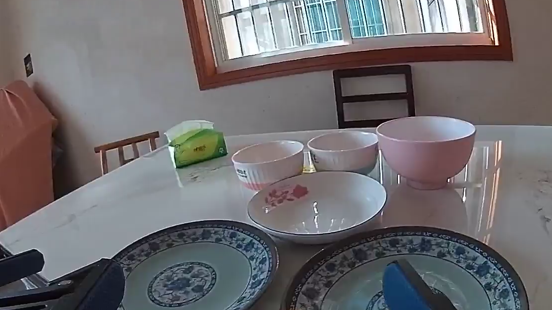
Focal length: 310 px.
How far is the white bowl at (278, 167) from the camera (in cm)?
44.7
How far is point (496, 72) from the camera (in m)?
0.96
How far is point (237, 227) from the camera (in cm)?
32.4
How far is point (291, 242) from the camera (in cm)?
32.2
